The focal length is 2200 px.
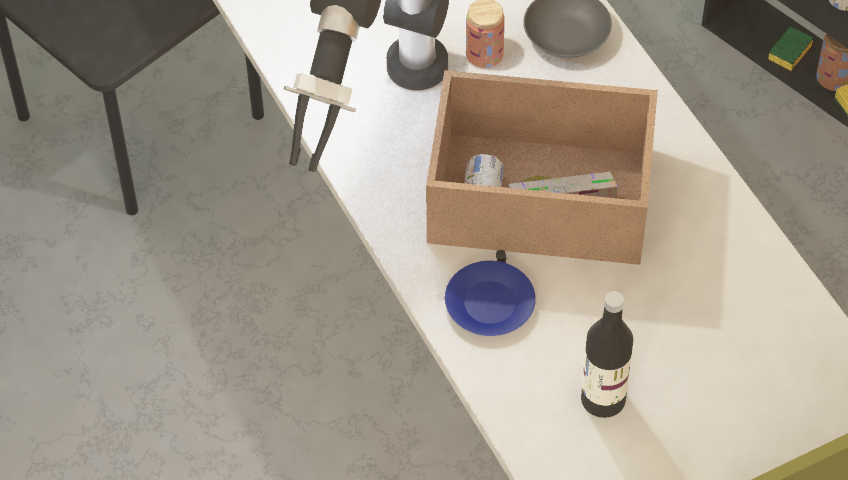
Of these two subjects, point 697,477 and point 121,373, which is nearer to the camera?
point 697,477

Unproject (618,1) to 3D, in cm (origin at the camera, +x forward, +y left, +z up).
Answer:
(523.9, -46.3, 56.7)

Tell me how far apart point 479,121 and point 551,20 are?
0.319 m

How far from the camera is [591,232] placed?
150.60 inches

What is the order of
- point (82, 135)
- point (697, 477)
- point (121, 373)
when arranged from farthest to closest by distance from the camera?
point (82, 135) → point (121, 373) → point (697, 477)

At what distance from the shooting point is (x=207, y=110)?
16.588 ft

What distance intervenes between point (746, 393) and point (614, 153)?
0.549 m

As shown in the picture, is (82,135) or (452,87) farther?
(82,135)

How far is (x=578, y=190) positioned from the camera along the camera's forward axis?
388.8 cm

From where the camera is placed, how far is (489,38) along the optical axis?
4076 millimetres

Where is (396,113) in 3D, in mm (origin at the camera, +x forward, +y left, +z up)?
(4088, 51, 235)

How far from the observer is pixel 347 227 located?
4.860m

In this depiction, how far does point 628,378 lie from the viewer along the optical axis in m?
3.653

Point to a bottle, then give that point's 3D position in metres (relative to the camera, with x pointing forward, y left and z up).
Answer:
[607, 361], at (3.560, -0.297, -0.196)

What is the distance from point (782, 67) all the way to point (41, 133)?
1.712 meters

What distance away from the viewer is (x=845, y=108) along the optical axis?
501.0 cm

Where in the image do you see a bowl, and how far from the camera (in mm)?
(567, 26), 4203 mm

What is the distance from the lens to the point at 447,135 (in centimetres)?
397.3

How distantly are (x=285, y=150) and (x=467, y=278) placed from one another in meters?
1.225
